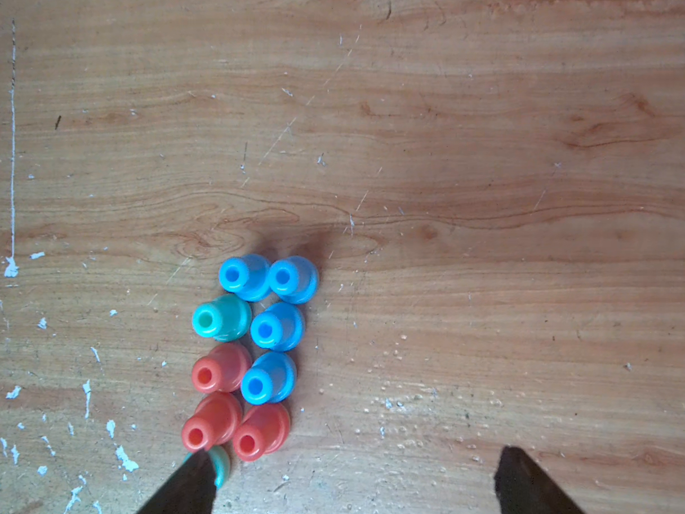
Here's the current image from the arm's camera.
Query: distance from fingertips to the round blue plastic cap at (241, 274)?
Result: Roughly 128 millimetres
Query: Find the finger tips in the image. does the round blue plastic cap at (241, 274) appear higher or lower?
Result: Higher
